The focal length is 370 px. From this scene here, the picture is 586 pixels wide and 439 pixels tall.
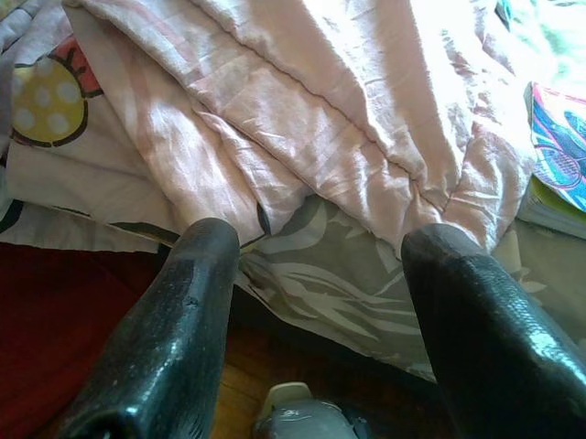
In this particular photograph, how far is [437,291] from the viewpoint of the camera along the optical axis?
8.1 cm

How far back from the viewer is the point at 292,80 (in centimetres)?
26.5

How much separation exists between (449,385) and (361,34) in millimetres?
279

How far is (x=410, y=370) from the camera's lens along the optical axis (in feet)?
1.362

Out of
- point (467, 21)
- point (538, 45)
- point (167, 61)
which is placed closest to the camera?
point (167, 61)

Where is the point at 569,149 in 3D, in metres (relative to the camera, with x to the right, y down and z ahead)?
(0.225, -0.056, 0.293)

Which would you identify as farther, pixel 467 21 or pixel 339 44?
pixel 467 21

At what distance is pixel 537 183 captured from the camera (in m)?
0.262

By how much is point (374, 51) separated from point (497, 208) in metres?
0.149

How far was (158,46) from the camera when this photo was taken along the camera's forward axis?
0.822 ft

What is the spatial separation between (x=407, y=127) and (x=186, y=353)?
0.802ft

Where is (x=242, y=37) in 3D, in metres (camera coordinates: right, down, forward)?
(-0.036, -0.132, 0.264)

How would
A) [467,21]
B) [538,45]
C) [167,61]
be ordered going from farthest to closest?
[538,45]
[467,21]
[167,61]

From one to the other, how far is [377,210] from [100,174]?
210mm

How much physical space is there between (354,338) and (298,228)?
0.156m

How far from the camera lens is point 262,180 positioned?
0.839ft

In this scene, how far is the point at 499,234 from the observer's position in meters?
0.261

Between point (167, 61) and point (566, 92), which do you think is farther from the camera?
point (566, 92)

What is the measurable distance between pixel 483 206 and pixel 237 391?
50.0cm

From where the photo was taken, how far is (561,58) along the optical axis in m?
0.383

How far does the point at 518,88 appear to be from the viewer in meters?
0.318

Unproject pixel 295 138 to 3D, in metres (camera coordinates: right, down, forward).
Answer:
(0.002, -0.056, 0.258)

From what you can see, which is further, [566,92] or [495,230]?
[566,92]
